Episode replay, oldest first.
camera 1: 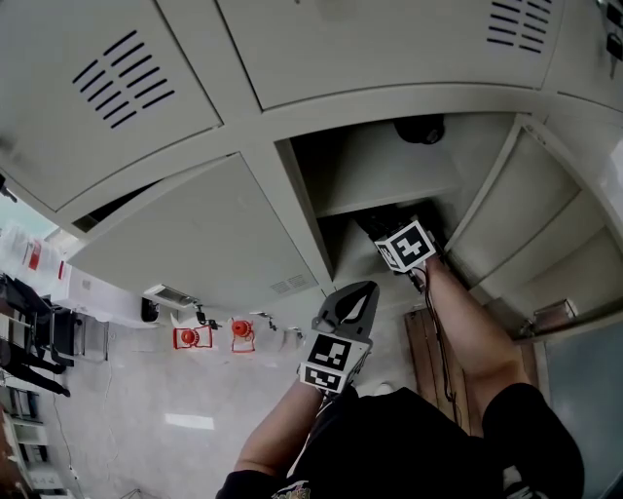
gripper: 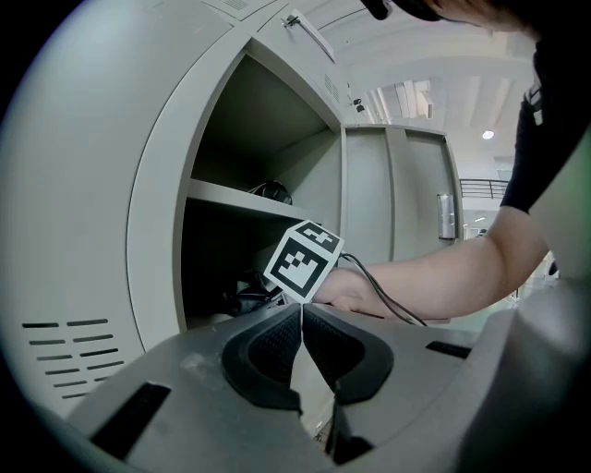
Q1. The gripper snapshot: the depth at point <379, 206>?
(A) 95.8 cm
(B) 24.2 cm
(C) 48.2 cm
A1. B

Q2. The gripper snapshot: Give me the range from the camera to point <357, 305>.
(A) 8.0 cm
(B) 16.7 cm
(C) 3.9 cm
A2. B

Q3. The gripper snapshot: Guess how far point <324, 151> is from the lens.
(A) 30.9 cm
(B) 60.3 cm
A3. A

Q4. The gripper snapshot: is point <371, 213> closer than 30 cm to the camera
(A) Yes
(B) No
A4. A

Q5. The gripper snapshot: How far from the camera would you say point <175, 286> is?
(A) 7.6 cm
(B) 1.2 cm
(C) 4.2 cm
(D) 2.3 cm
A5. A

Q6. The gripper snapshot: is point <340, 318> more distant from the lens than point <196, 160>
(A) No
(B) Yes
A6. A

